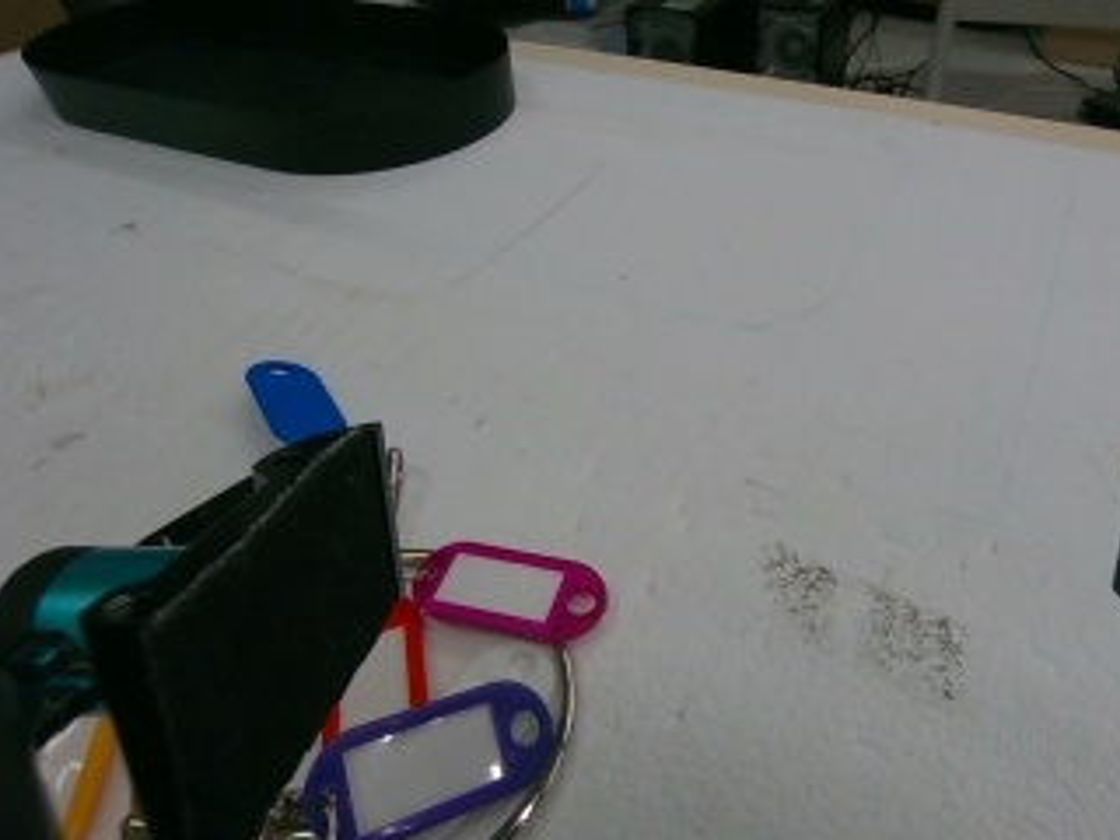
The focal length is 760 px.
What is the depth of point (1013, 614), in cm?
18.1
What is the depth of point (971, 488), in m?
0.211
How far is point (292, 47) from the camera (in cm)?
49.0
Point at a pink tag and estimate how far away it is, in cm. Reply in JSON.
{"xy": [519, 593], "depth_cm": 18.4}
